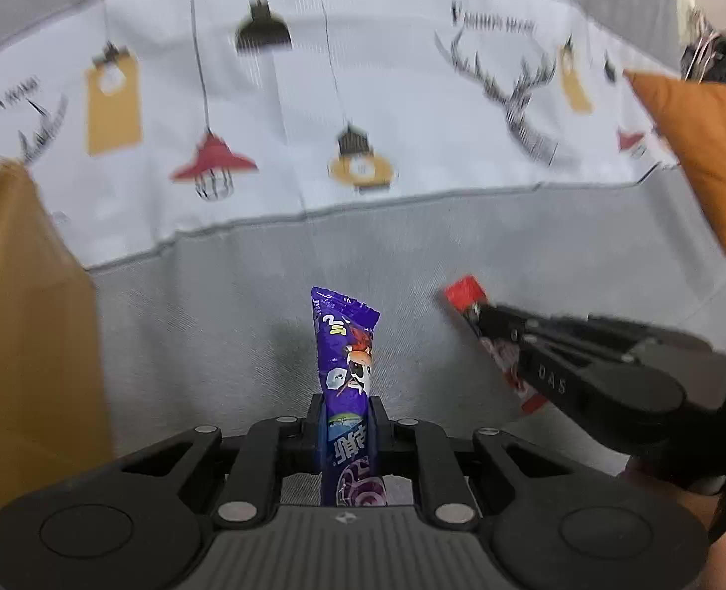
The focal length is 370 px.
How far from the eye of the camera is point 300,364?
0.22 metres

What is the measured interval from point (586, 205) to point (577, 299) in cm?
15.3

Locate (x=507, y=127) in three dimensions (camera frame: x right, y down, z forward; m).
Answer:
(0.181, -0.210, 0.406)

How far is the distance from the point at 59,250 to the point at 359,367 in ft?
0.70

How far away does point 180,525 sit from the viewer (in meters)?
0.05

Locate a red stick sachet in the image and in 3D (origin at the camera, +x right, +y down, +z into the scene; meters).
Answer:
[463,294], at (0.071, -0.001, 0.255)

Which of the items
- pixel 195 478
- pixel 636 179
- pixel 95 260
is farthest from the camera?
pixel 636 179

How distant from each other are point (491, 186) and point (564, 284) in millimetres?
124

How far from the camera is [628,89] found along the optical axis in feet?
1.65

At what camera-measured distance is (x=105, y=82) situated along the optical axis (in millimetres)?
268

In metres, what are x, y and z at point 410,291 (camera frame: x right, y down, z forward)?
(0.034, -0.003, 0.264)

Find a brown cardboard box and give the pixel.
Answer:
[14,330]

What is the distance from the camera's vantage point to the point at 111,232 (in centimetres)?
26.3

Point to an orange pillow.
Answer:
(707, 155)

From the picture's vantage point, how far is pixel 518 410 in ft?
0.72

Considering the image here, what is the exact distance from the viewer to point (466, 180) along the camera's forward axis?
347 mm

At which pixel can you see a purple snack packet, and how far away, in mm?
(346, 359), 145 mm

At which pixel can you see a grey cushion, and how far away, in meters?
[208,330], 0.225 meters

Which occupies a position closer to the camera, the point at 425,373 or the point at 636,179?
the point at 425,373

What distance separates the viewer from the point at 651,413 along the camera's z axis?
3.75 inches

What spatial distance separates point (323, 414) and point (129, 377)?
160mm

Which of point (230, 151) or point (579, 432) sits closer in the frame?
point (579, 432)
